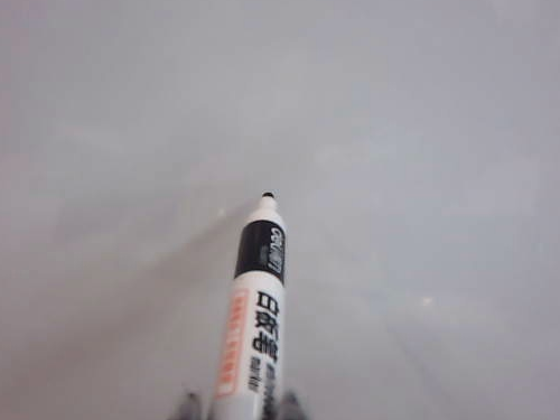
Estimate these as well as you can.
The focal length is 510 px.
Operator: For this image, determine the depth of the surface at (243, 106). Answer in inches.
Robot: 10 inches, roughly.
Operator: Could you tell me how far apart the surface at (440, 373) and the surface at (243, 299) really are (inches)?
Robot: Just about 6 inches.
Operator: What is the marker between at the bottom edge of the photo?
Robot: The marker is between two dark gripper tips.
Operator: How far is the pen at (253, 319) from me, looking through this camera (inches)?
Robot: Roughly 5 inches.
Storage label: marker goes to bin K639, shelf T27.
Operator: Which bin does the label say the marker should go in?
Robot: The label says it should go in bin K639.
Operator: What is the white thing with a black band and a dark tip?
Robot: It is a whiteboard marker.
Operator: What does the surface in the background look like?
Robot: A plain, smooth grey surface
